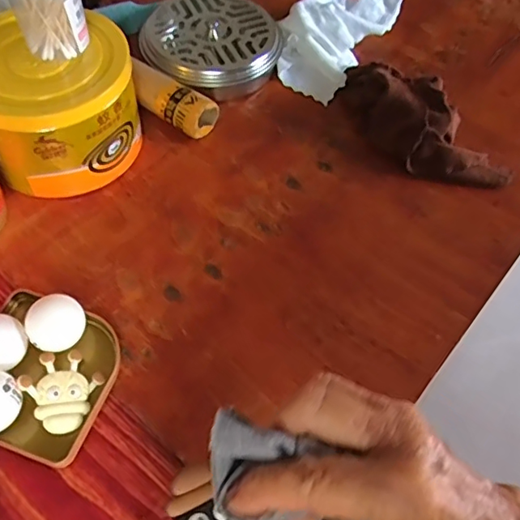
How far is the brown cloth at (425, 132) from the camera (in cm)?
50.9
